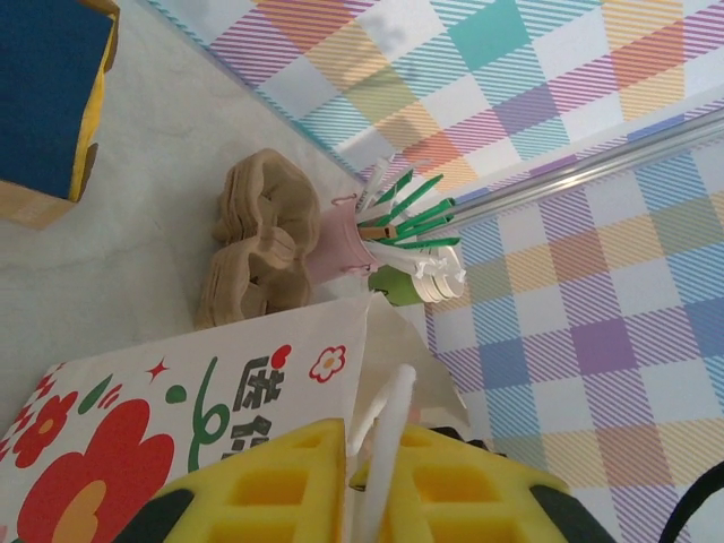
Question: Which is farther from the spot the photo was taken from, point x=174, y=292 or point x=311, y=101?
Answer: point x=311, y=101

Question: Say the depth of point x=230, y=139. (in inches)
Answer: ~21.8 inches

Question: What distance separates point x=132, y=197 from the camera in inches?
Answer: ~16.4 inches

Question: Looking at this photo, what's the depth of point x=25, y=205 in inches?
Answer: ~12.1 inches

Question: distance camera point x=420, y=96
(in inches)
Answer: ~27.2 inches

